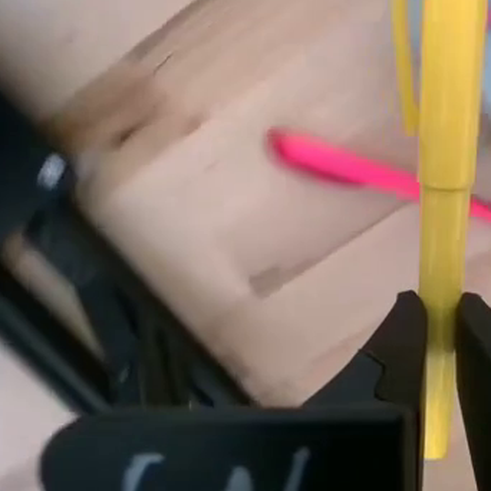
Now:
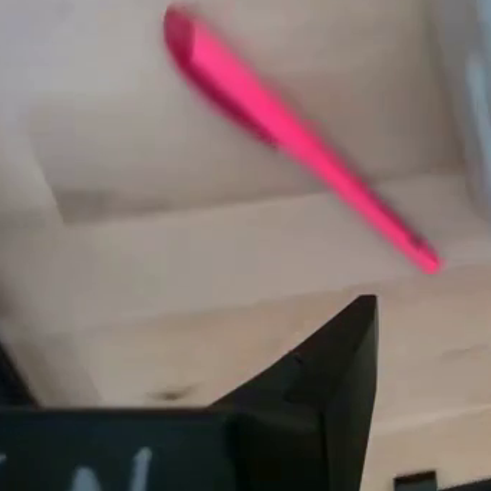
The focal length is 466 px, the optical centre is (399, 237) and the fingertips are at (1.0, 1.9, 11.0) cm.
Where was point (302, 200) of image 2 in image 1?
[394, 214]
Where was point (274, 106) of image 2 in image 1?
[355, 162]
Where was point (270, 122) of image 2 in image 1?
[353, 172]
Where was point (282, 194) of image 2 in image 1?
[380, 219]
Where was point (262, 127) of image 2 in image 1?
[350, 179]
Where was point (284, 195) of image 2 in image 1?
[382, 219]
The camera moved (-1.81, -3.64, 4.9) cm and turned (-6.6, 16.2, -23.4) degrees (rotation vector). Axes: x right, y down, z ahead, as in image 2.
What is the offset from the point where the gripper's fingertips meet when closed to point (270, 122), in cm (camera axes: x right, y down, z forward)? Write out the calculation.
Same point in image 1: (353, 172)
Lens distortion: small
With the camera's turn undone = (353, 172) rotated by (6.6, -16.2, 23.4) degrees = (258, 69)
Shift in y = 69 - 122 = -53 px
Pixels from centre = 69 - 237 = -168 px
Depth = (focal length · move down - pixels from centre · move ahead) / shift = (466 · (-3.64) - (-168) · 4.9) / (-53) = (-1696.24 - (-823.2)) / (-53) = -873.04 / (-53) = 16.5 cm
Right of the camera = (x - centre x) · depth / focal length = (270 - 399) · 16.5 / 466 = -4.6 cm
Down from the camera = (y - centre y) · depth / focal length = (122 - 237) · 16.5 / 466 = -4.1 cm
Offset = (right, down, depth) - fingertips = (-4.6, -4.1, 16.5) - (1.0, 1.9, 11.0) = (-5.6, -6.0, 5.5) cm
Between the fingers? no
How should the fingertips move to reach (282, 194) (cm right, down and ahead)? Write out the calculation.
Same point in image 1: (380, 219)
Lens distortion: small
With the camera's turn undone = (380, 219) rotated by (6.6, -16.2, 23.4) degrees = (266, 129)
Shift in y = 129 - 194 = -65 px
Pixels from centre = 129 - 237 = -108 px
Depth = (focal length · move down - pixels from centre · move ahead) / shift = (466 · (-3.64) - (-108) · 4.9) / (-65) = (-1696.24 - (-529.2)) / (-65) = -1167.04 / (-65) = 18.0 cm
Right of the camera = (x - centre x) · depth / focal length = (282 - 399) · 18.0 / 466 = -4.5 cm
Down from the camera = (y - centre y) · depth / focal length = (194 - 237) · 18.0 / 466 = -1.7 cm
Offset = (right, down, depth) - fingertips = (-4.5, -1.7, 18.0) - (1.0, 1.9, 11.0) = (-5.5, -3.6, 7.0) cm
Between the fingers? no
